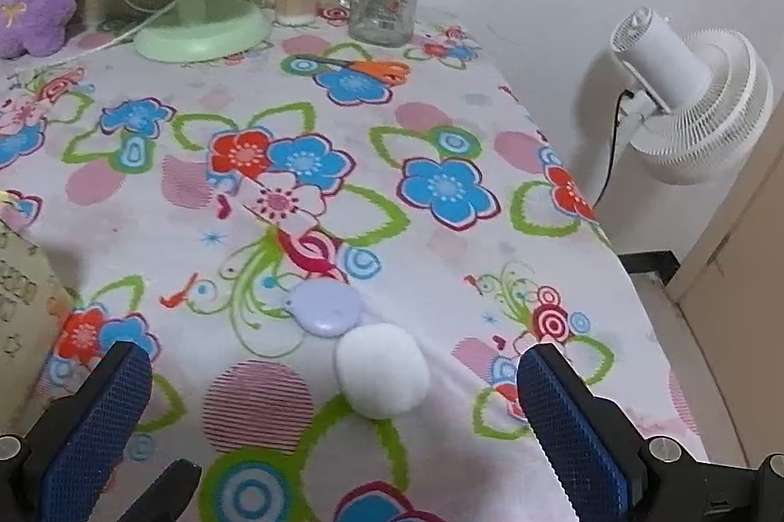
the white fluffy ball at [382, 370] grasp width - 0.047 m
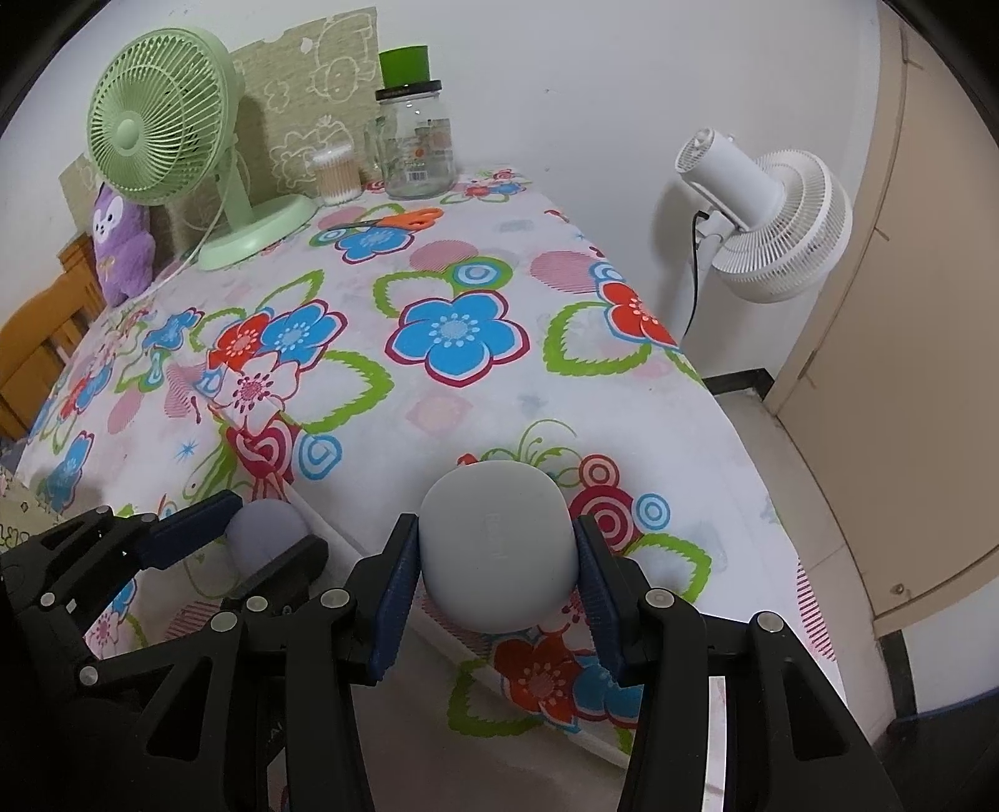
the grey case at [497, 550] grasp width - 0.044 m
